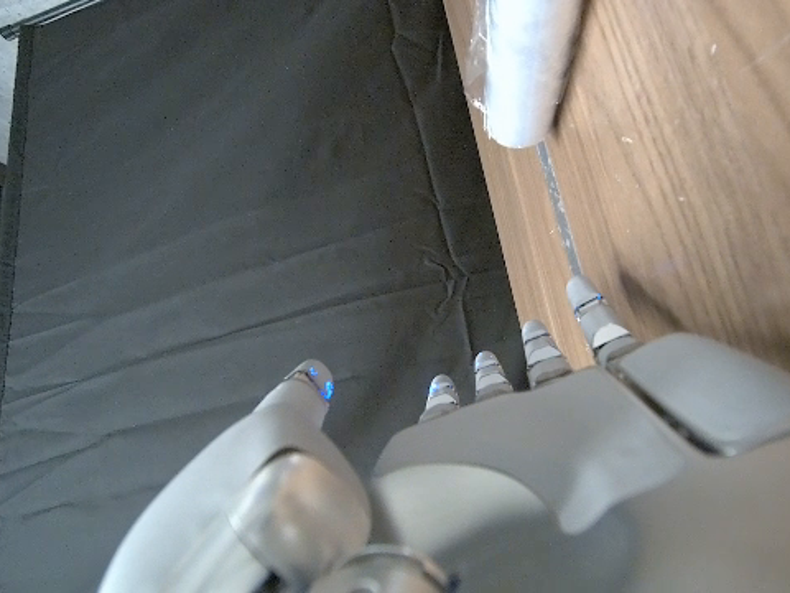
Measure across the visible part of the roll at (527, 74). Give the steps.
Physical size ~ 4.4 cm
Endpoints: (484, 74), (566, 74)
Size in the image = 566 - 484 = 82 px
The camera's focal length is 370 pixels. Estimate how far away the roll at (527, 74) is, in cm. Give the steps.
Depth = focal length * physical size / size in the image = 370 * 4.4 / 82 = 19.9 cm
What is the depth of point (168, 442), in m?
0.54
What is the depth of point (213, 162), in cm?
63.3
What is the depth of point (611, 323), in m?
0.12
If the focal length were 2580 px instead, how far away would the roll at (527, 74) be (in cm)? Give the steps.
Depth = focal length * physical size / size in the image = 2580 * 4.4 / 82 = 138.4 cm
